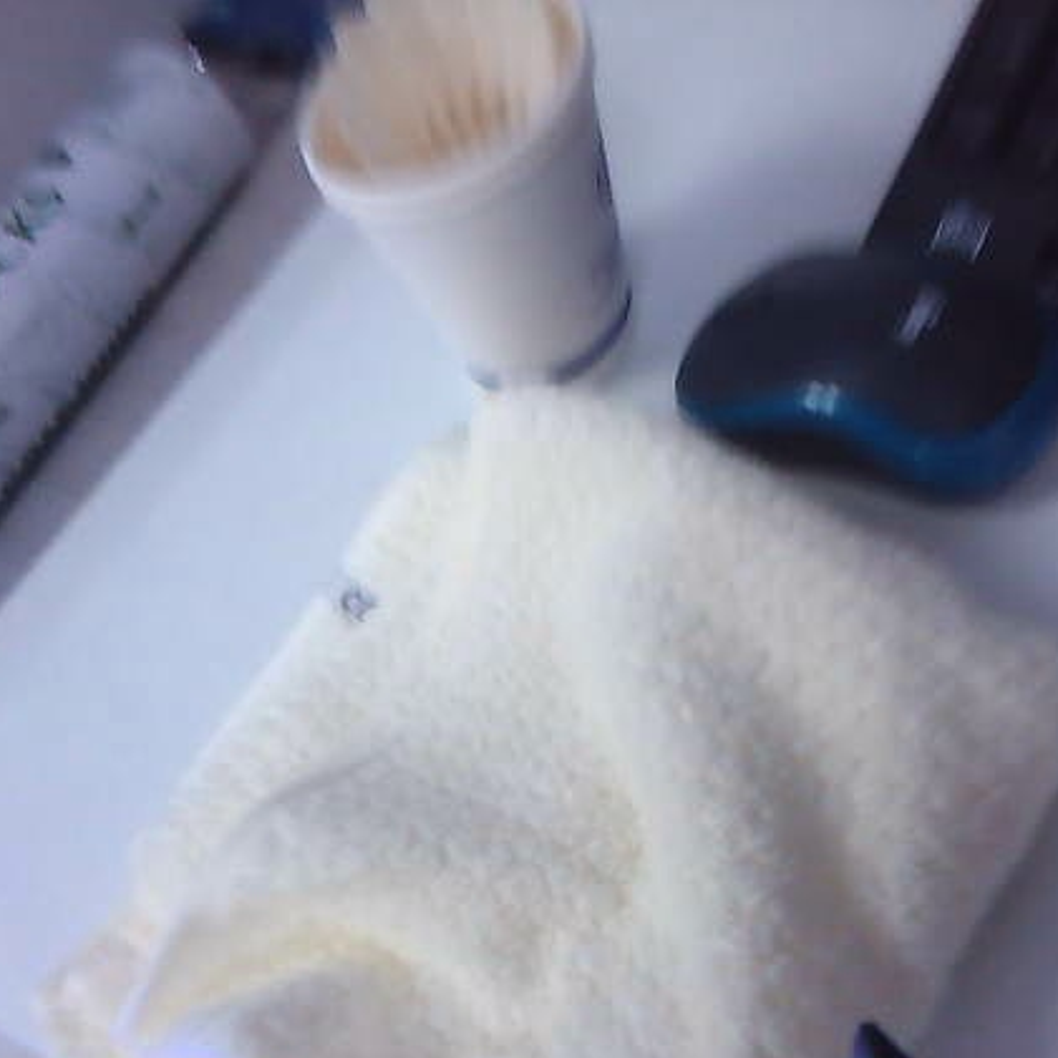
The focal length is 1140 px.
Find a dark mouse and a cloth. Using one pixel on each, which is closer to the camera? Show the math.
Dark mouse: pixel (890, 376), depth ≈ 26.7 cm
Cloth: pixel (638, 830), depth ≈ 22.0 cm
Depths: 22.0 < 26.7
Answer: cloth
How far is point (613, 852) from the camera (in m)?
0.219
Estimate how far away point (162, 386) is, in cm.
49.0
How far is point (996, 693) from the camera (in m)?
0.223
